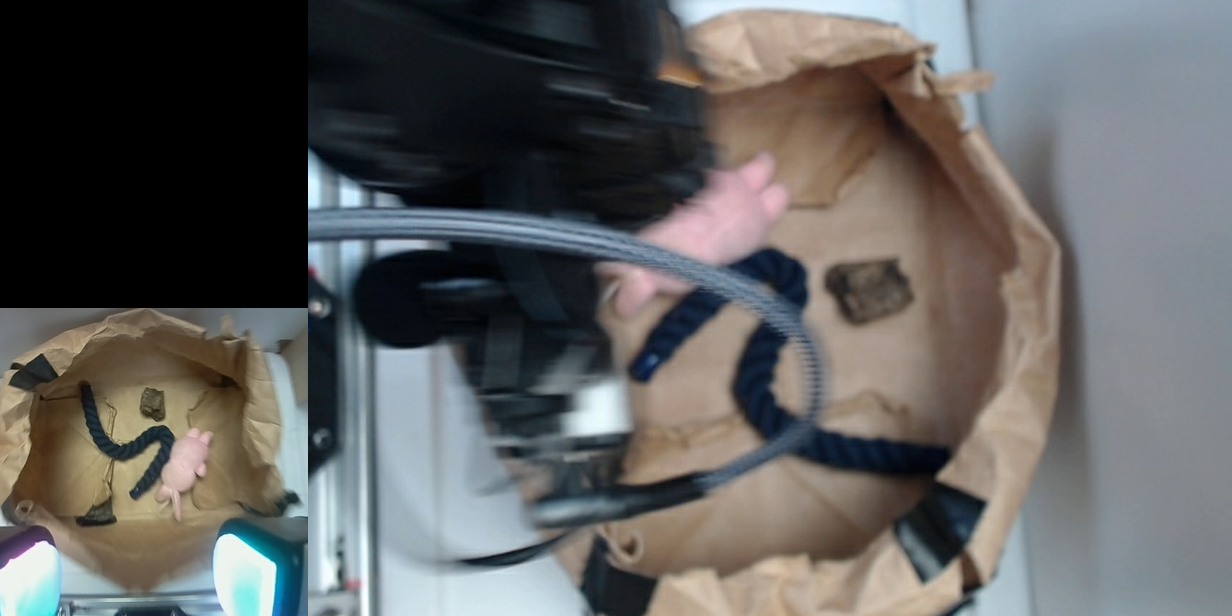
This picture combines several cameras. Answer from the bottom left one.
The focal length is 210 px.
1. Check: the pink toy at <186, 462> nearer than 9.3 cm to camera?
(A) Yes
(B) No
(B)
2. How far is the spot at <189, 525> from where the picture was taken?
(A) 48.3 cm
(B) 24.4 cm
(B)
3. Is the spot at <194, 384> or the bag at <11, 417> the nearer one?
(A) the bag at <11, 417>
(B) the spot at <194, 384>
(A)
4. Estimate the camera's range to the spot at <176, 351>.
(A) 22.5 cm
(B) 32.1 cm
(C) 45.8 cm
(A)
5. Which of these is closer to the viewer: the spot at <108, 319> or the spot at <154, 605>?
(A) the spot at <154, 605>
(B) the spot at <108, 319>
(B)
